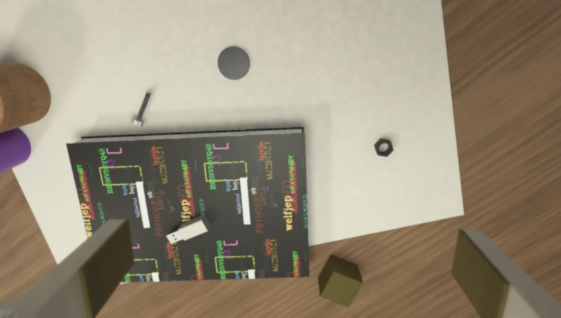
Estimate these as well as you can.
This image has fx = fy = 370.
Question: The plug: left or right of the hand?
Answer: Left

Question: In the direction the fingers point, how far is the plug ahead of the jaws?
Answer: 14.8 centimetres

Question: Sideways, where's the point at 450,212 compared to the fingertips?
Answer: Right 13.5 centimetres

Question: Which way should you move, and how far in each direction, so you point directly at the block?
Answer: Right 4.0 centimetres / down 12.7 centimetres

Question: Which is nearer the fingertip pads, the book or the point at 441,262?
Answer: The book

